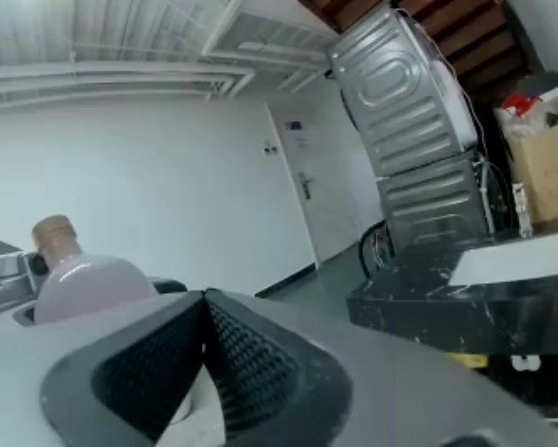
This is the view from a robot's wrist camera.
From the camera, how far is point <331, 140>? 3.61 m
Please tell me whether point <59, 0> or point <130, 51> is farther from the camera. point <130, 51>
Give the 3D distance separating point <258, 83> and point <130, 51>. 1.67 m
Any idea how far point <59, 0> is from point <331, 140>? 3.53 m
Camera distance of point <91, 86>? 1.53 m
